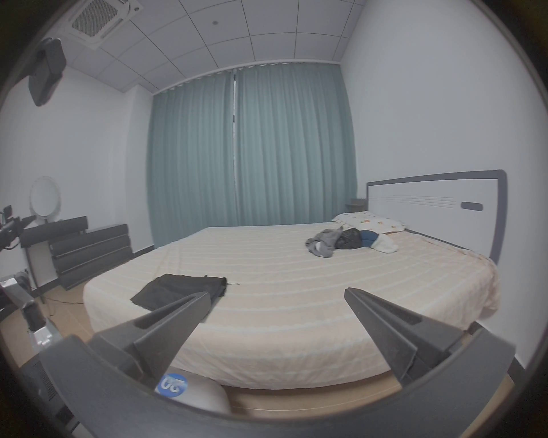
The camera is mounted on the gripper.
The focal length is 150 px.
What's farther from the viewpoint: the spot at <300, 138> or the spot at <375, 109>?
The spot at <300, 138>.
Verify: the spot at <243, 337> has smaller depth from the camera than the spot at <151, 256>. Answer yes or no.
Yes.
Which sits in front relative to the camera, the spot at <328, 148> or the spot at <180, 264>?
The spot at <180, 264>.
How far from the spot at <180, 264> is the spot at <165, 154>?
About 2.199 m.
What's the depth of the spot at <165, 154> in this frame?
About 1.948 m.
